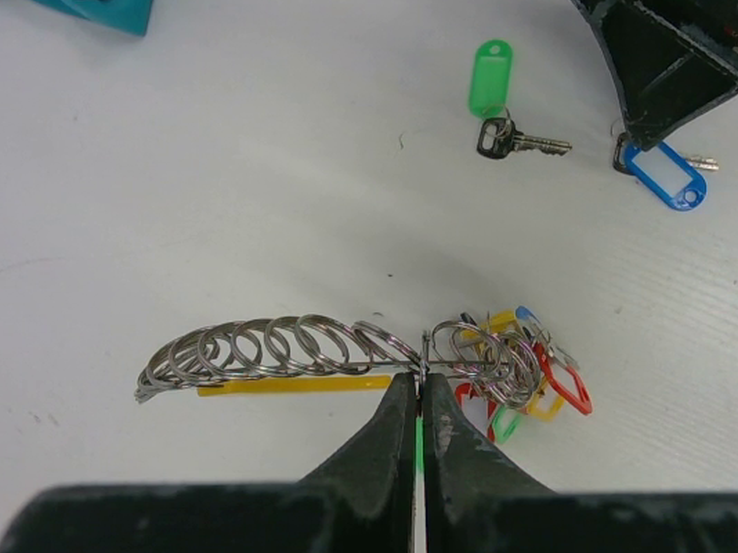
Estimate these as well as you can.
The green-tagged key near (492, 71) less wide than 9.5 millimetres? Answer in JSON. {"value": false}
